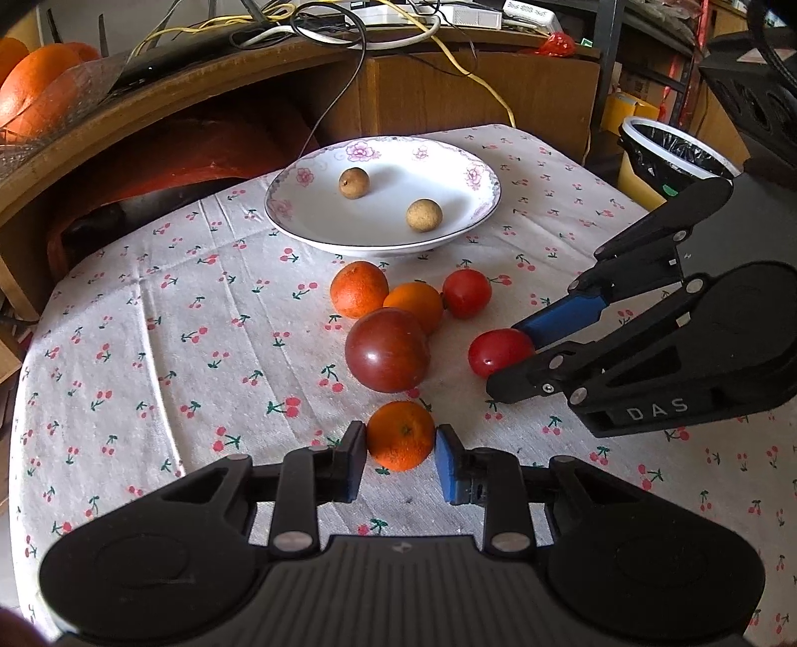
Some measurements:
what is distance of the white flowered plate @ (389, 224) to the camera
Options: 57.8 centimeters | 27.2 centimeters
27.2 centimeters
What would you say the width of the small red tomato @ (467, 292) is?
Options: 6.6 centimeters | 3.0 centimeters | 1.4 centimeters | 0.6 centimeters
3.0 centimeters
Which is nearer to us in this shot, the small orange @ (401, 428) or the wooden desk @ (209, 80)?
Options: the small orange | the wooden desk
the small orange
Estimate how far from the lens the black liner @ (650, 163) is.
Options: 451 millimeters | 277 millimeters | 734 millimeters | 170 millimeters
451 millimeters
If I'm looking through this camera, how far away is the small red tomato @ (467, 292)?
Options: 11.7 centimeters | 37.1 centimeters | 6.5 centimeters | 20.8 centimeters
20.8 centimeters
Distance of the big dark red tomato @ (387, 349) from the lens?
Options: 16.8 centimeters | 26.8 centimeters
16.8 centimeters
